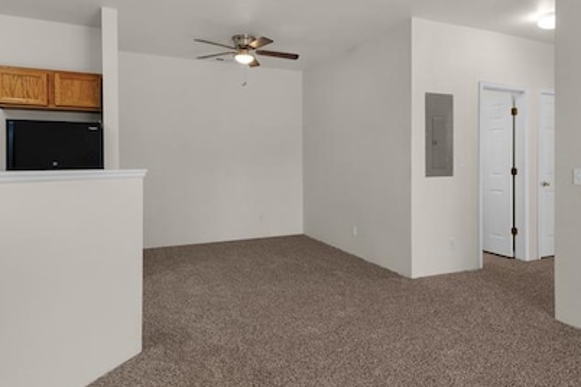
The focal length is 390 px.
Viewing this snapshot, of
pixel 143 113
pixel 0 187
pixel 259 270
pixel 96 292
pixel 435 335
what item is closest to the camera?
pixel 0 187

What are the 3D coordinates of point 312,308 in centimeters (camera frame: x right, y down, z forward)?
(21, 98, 347)

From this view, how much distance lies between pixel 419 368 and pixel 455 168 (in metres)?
2.58

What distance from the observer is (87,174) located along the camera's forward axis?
2.30 m

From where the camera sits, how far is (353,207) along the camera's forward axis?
5254mm

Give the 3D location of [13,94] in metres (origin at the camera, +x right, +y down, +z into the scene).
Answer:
(-2.75, -1.01, 3.91)

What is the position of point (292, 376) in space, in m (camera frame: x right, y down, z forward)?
(0.02, 1.07, 2.41)

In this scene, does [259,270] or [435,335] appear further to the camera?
[259,270]

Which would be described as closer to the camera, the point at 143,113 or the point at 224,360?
the point at 224,360

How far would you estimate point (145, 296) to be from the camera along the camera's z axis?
383 centimetres

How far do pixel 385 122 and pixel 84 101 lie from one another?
10.9 feet

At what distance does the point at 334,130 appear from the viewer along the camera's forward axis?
18.5 ft

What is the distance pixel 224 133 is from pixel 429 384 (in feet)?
15.6

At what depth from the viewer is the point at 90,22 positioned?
14.0 ft

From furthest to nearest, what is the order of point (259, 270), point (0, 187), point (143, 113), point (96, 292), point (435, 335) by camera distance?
point (143, 113) > point (259, 270) > point (435, 335) > point (96, 292) > point (0, 187)

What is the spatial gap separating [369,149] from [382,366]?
2885 mm

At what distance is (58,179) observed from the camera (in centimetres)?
215

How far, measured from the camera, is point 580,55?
2.75 meters

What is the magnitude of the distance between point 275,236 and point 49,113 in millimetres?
3652

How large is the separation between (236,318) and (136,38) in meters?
3.65

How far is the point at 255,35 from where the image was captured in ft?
15.2

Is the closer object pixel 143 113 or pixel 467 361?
pixel 467 361

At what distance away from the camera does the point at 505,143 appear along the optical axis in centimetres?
483
